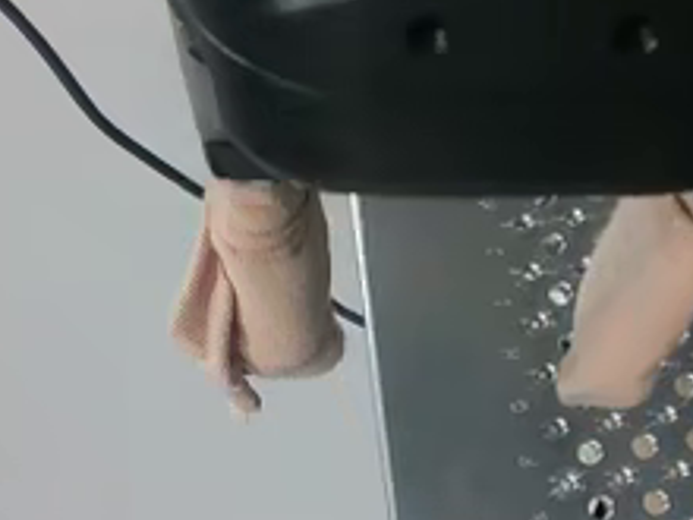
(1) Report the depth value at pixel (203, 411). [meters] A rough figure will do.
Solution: The camera is 0.36m from pixel (203, 411).
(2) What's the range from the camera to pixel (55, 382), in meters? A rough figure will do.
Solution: Pixel (55, 382) sits about 0.36m away.
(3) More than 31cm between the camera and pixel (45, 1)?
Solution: Yes
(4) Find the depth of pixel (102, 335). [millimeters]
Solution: About 369mm from the camera.
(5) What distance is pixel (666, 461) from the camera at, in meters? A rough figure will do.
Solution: Somewhere near 0.34m.
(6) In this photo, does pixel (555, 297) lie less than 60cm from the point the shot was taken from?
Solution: Yes
